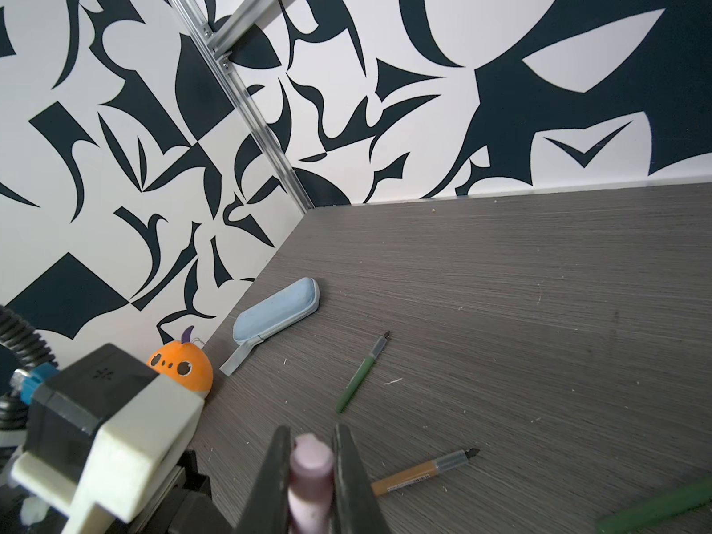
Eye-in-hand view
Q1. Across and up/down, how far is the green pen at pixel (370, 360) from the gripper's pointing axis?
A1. 0.071 m right and 0.191 m down

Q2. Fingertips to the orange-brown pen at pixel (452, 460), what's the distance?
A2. about 0.255 m

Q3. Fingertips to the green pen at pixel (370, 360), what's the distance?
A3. about 0.318 m

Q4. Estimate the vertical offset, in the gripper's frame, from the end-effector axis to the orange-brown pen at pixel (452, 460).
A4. 0.188 m down

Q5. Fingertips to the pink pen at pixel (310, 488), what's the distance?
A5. about 0.024 m

